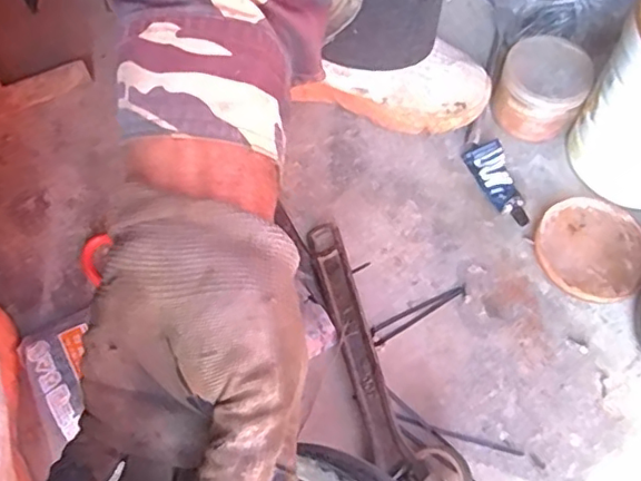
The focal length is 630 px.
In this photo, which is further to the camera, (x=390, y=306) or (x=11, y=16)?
(x=11, y=16)

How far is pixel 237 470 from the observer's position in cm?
21.2

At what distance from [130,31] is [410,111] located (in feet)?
1.213

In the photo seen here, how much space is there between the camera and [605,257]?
557mm

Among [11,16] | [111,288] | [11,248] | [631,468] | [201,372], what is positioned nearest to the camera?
[201,372]

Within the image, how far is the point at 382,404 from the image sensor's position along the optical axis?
483 millimetres

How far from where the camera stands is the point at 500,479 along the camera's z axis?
478 millimetres

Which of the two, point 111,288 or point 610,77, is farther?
point 610,77

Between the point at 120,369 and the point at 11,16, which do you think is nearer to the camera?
the point at 120,369

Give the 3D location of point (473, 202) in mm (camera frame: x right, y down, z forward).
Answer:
(145, -36, 595)

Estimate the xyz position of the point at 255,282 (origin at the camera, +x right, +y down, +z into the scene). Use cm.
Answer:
(-2.4, 1.5, 23.5)

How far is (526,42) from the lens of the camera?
0.604 m

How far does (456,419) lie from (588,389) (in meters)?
0.111

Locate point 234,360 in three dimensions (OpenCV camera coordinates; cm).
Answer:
(-3.0, 4.1, 21.8)

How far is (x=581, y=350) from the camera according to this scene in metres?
0.520

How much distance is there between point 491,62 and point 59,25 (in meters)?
0.491

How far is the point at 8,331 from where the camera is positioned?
0.517 m

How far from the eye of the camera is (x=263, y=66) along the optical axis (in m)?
0.273

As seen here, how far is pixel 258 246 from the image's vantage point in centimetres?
24.4

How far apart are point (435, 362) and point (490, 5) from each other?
0.416 metres

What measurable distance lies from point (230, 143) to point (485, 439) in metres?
0.344

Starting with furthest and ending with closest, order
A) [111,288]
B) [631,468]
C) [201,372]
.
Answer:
[631,468]
[111,288]
[201,372]

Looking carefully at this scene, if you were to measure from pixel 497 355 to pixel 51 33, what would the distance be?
600 mm
